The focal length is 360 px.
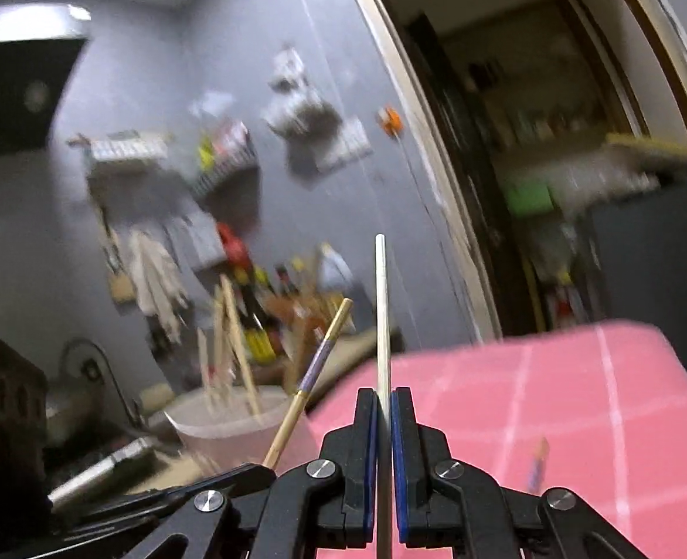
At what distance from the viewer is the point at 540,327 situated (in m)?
1.617

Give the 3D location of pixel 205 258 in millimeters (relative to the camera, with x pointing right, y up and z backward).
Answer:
(-435, 71, -1079)

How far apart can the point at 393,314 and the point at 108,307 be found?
804mm

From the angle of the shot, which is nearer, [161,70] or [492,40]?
[161,70]

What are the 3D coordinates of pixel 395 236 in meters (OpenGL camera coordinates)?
(0.132, 0.112, -0.920)

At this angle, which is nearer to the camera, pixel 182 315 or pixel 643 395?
pixel 643 395

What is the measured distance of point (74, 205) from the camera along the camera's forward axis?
31.85 inches

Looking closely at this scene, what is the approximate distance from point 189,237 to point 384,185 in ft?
2.008

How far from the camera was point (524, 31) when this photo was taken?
1.560 m

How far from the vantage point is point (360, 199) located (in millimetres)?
948

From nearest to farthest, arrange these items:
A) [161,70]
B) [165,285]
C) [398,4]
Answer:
[165,285] < [161,70] < [398,4]

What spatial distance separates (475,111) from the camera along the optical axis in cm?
186.0

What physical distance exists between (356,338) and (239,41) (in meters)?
1.104

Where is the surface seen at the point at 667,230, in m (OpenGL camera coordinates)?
(1.008, 0.180, -0.784)

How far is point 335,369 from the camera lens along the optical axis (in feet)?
2.405

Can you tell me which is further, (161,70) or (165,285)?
(161,70)

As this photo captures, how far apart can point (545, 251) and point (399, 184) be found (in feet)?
4.464

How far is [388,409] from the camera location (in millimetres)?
111

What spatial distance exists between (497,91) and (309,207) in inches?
59.65

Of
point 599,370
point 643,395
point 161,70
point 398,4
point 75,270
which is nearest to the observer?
point 643,395

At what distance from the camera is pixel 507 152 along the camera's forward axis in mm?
1830

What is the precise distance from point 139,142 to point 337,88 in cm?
59.6

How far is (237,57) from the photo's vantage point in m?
1.077
